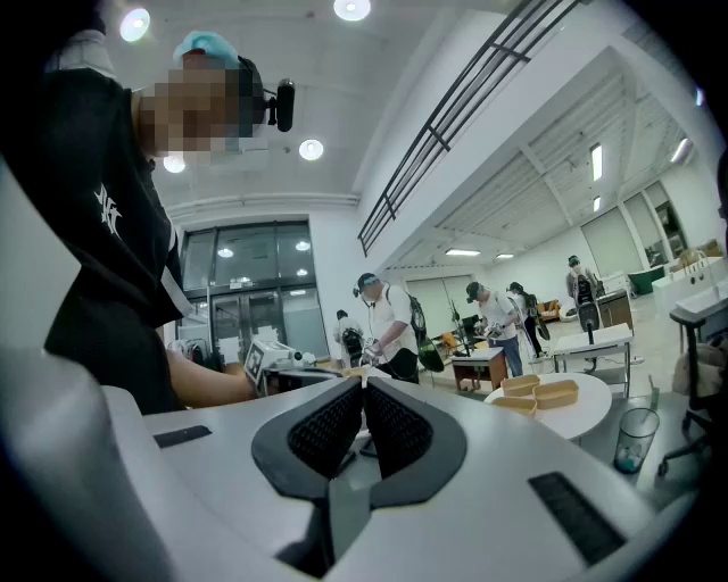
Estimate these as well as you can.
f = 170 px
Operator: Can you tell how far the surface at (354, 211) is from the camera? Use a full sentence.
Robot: The depth of the surface at (354, 211) is 188.4 inches.
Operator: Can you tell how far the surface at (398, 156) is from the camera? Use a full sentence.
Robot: The depth of the surface at (398, 156) is 104.7 inches.
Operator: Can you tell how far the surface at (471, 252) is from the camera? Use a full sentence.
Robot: The depth of the surface at (471, 252) is 144.7 inches.
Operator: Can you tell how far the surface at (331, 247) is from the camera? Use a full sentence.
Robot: The depth of the surface at (331, 247) is 167.9 inches.
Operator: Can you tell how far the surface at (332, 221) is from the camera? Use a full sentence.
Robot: The depth of the surface at (332, 221) is 175.7 inches.
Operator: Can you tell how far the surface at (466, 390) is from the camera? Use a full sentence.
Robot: The depth of the surface at (466, 390) is 82.4 inches.
